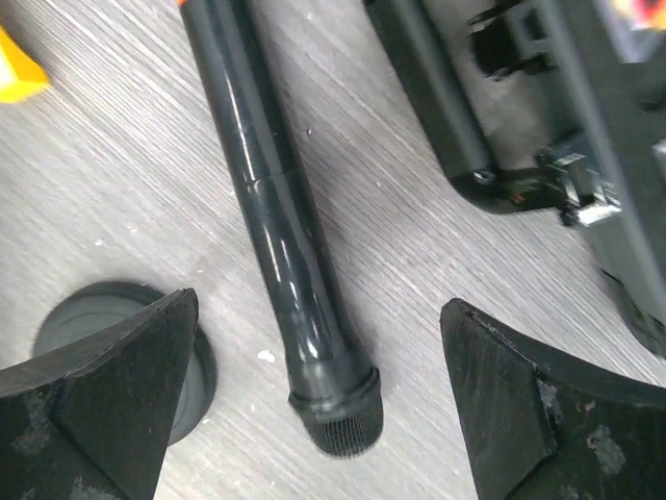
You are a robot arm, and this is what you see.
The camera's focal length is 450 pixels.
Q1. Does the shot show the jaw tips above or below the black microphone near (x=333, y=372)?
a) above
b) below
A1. a

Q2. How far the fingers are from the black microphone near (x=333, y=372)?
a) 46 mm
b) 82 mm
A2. b

